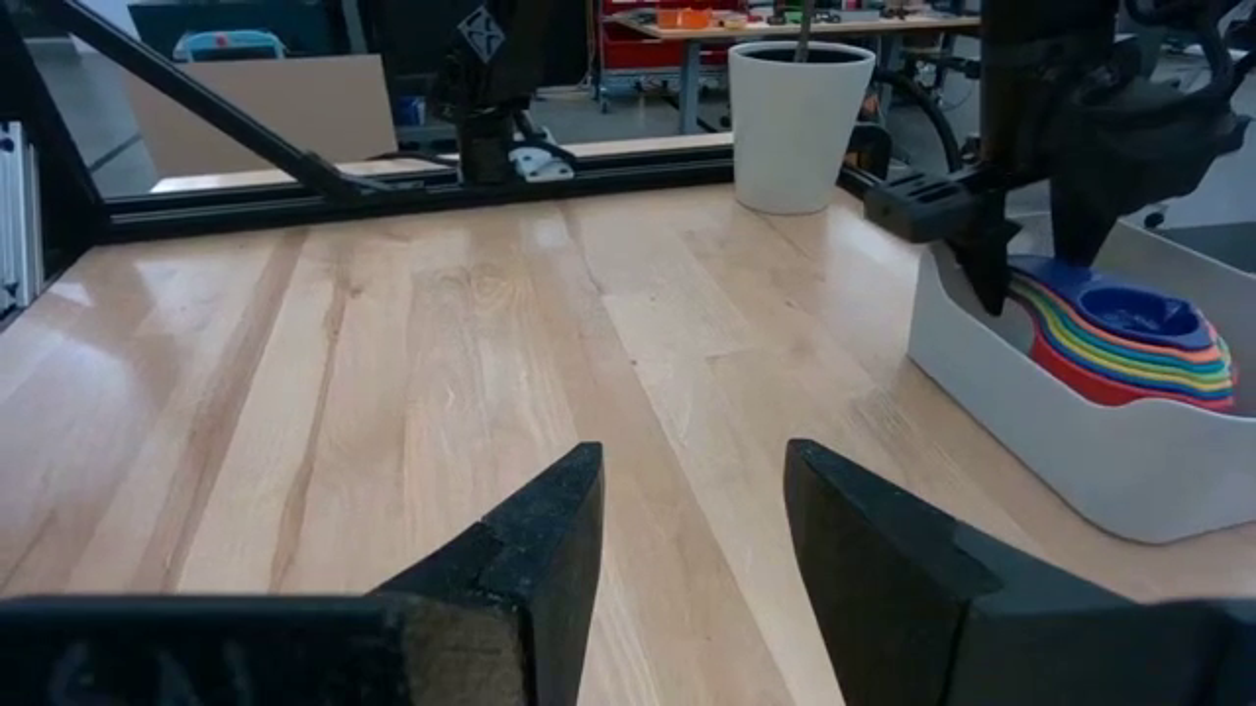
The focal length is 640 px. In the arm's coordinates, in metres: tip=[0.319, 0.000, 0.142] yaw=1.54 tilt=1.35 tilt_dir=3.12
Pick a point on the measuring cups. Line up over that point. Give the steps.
Measuring cups: pixel (1135, 338)
Spot straight below the gripper: below the picture
Offset right in the picture ≈ 0.225 m
Offset up in the picture ≈ 0.176 m
Picture right, in the arm's axes = (cos(yaw), sin(yaw)) = (cos(1.54), sin(1.54)) = (0.031, 1.000)
Picture up, in the arm's axes = (-sin(yaw), cos(yaw)) = (-1.000, 0.031)
Move = offset right * picture right + offset up * picture up = 0.225 * (0.031, 1.000) + 0.176 * (-1.000, 0.031) = (-0.169, 0.230) m
New position = tip + move = (0.319, 0.000) + (-0.169, 0.230) = (0.150, 0.230) m
Length of the move = sqrt((-0.169)^2 + 0.230^2) = 0.285 m
Lined up already (within 0.02 m)? 0.285 >= 0.02, so no
